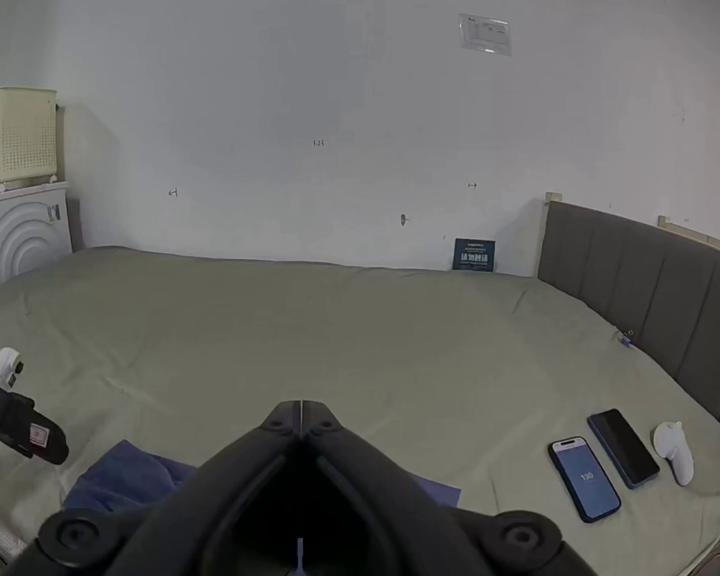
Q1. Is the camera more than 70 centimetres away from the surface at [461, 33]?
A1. Yes.

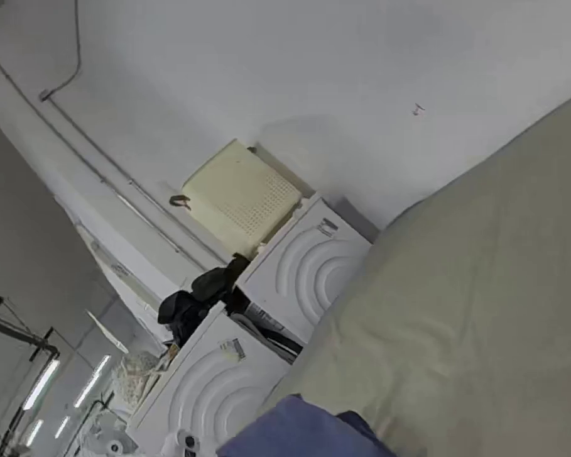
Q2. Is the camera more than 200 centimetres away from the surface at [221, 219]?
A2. No.

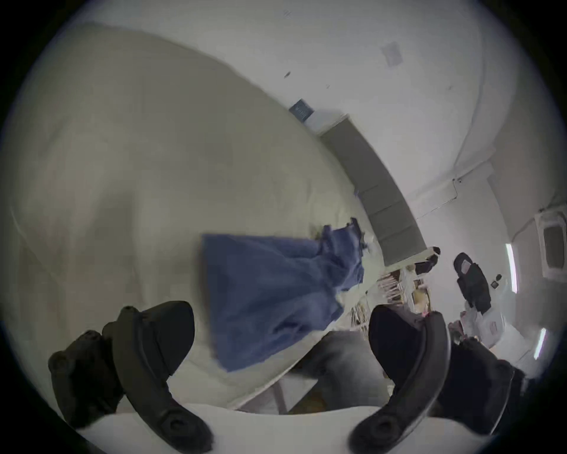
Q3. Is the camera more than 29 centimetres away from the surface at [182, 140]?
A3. No.

